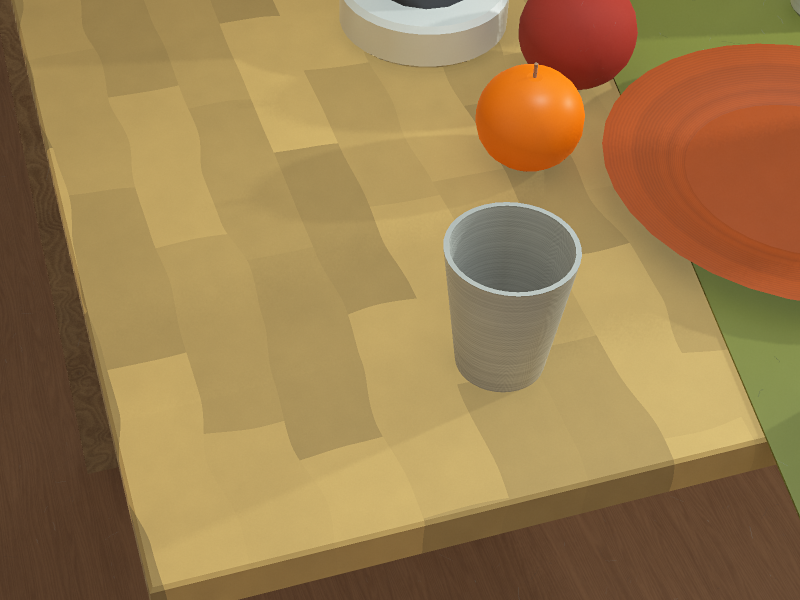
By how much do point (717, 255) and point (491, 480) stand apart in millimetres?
219

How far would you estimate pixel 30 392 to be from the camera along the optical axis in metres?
2.004

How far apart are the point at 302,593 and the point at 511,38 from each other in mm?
939

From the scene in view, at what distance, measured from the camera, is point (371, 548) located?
74.2 centimetres

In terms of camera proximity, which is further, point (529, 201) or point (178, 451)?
point (529, 201)

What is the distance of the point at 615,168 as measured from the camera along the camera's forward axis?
36.41 inches

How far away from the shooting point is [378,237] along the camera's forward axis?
897mm

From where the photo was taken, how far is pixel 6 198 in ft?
7.523

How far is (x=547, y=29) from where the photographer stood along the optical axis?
37.90 inches

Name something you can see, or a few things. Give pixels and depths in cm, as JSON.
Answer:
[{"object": "cup", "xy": [508, 261], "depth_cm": 81.2}]

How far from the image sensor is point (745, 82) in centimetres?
100.5

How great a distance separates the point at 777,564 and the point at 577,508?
1.149 meters

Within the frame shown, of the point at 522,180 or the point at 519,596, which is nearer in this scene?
the point at 522,180

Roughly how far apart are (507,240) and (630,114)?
21.2 cm

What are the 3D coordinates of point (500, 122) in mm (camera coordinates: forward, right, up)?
(907, 64, 113)

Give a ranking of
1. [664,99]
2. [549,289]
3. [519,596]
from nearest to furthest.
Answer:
[549,289], [664,99], [519,596]

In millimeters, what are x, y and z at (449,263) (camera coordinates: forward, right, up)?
(755, 26, 19)

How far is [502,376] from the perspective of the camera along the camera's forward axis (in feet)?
2.610
